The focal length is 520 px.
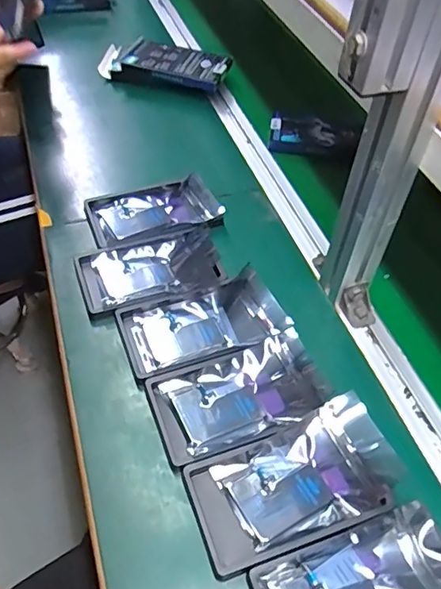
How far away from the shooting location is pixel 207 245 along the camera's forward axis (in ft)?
1.939

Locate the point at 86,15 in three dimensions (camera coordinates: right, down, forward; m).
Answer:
(-0.277, -0.573, 1.059)

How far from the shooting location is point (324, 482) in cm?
44.8

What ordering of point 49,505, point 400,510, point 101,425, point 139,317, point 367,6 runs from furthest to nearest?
point 49,505, point 139,317, point 101,425, point 400,510, point 367,6

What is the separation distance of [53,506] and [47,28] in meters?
1.045

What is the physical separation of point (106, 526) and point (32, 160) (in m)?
0.602

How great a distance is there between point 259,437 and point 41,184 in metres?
0.601

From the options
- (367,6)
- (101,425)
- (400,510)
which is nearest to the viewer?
(367,6)

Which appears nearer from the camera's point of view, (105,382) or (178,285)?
(105,382)

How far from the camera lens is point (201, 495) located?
43.5 centimetres

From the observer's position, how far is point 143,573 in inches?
15.85

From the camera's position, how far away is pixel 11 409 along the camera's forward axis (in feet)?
4.142

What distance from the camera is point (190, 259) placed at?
589 mm

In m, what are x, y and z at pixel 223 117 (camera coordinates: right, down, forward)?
(0.004, -0.295, 0.865)

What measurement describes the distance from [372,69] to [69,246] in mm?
387

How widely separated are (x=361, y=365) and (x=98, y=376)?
0.901 feet

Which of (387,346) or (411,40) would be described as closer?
(411,40)

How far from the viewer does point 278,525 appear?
1.390ft

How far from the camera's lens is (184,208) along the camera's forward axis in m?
0.664

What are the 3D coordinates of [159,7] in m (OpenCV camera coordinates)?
(-0.130, -0.611, 1.105)

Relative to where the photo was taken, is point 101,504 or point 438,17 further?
point 101,504

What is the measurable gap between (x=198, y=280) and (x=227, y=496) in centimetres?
23.5

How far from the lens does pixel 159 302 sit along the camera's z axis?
56.4cm
